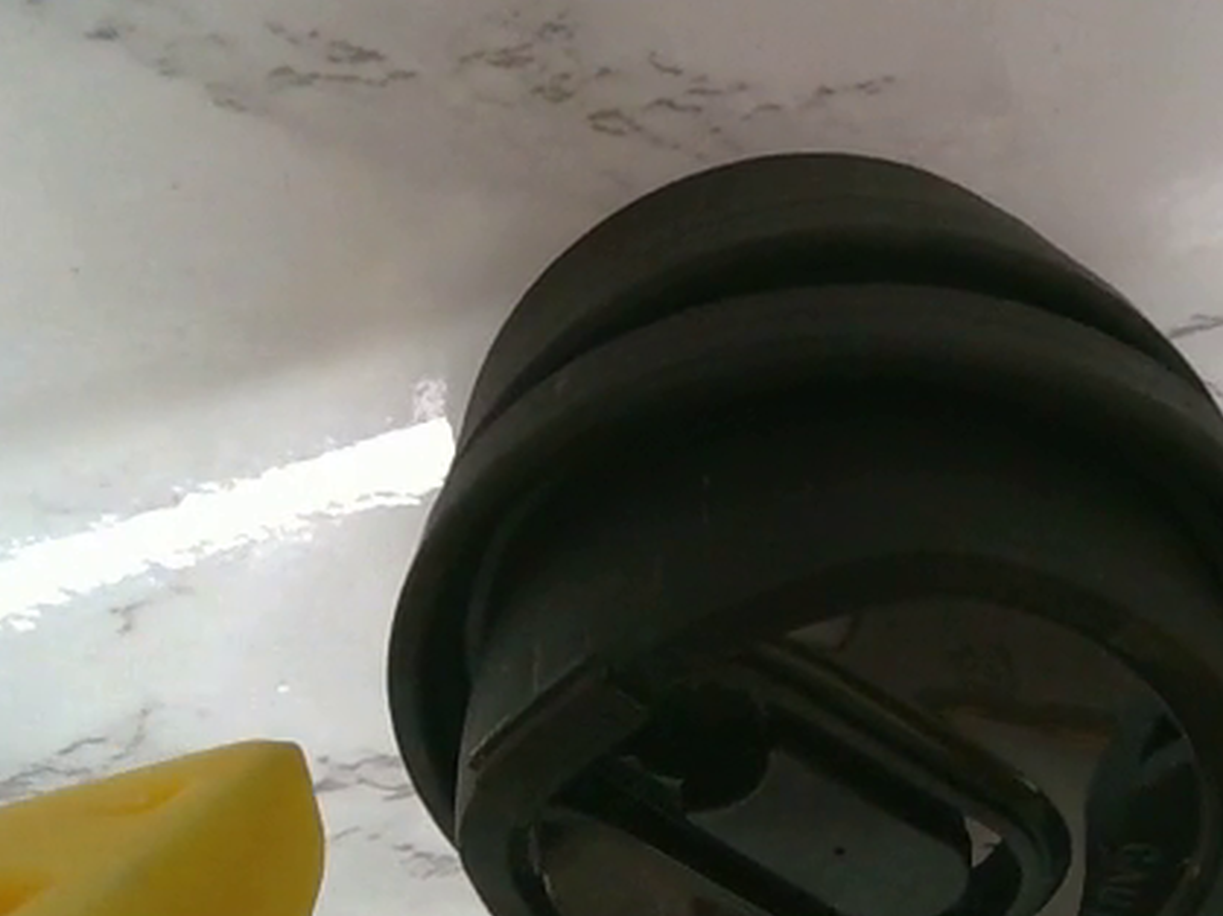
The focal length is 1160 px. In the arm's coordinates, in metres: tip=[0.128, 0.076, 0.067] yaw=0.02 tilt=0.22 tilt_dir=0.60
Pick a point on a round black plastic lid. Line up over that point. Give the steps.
Round black plastic lid: pixel (868, 619)
Going straight down, the gripper lands at: (784, 799)
Error right in the image ~ 0.004 m
Error up in the image ~ 0.020 m
Image right, in the arm's axes = (cos(yaw), sin(yaw)) = (cos(0.02), sin(0.02)) = (1.000, 0.020)
Image up, in the arm's axes = (-sin(yaw), cos(yaw)) = (-0.020, 1.000)
Move = error right * image right + error up * image up = 0.004 * (1.000, 0.020) + 0.020 * (-0.020, 1.000) = (0.004, 0.020) m
Target = tip + move = (0.128, 0.076) + (0.004, 0.020) = (0.132, 0.096) m
Distance to move = sqrt(0.004**2 + 0.020**2) = 0.02040 m
Already lined up (within 0.02 m)? 0.02040 >= 0.02, so no
